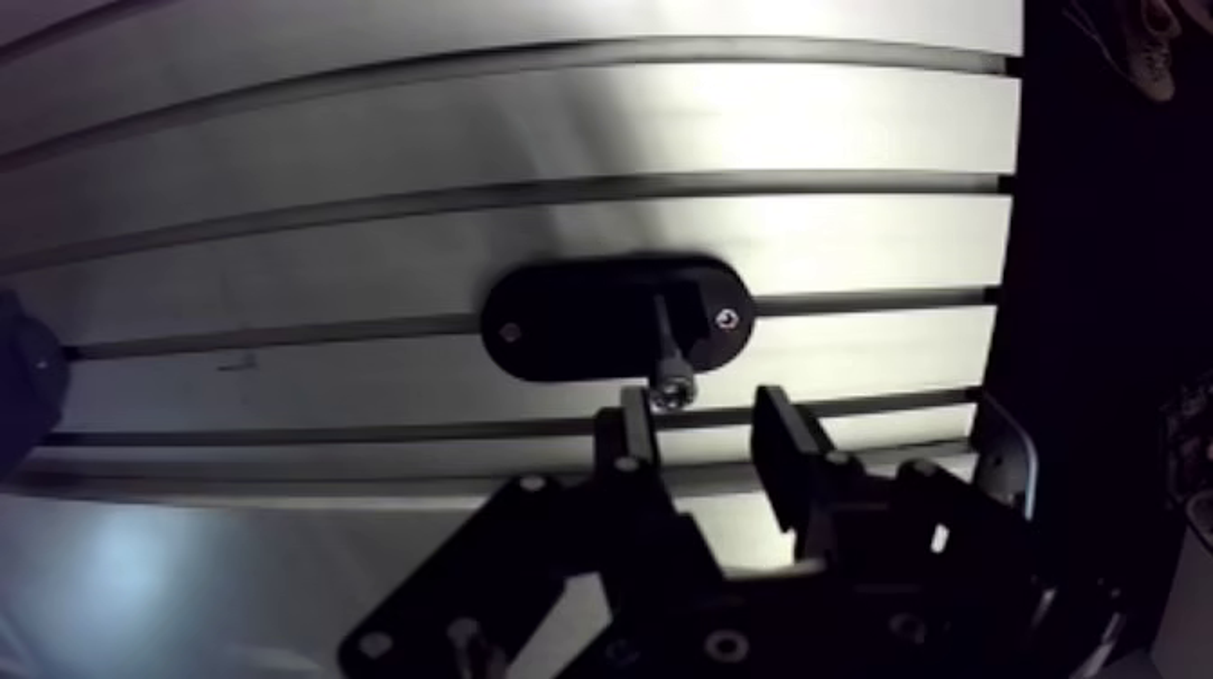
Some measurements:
**Question:** Looking at the picture, what's the actual width of the black oval holder at (x=558, y=325)?
**Answer:** 46mm

**Question:** From this vantage point, how far off is the small metal bolt at (x=668, y=356)?
**Answer:** 231mm

**Question:** If you measured the black oval holder at (x=558, y=325) with a tape, what would you get along its longest side?
**Answer:** 104mm

**Question:** The slotted aluminium table at (x=540, y=129) and the small metal bolt at (x=668, y=356): distance?
**Answer:** 91mm

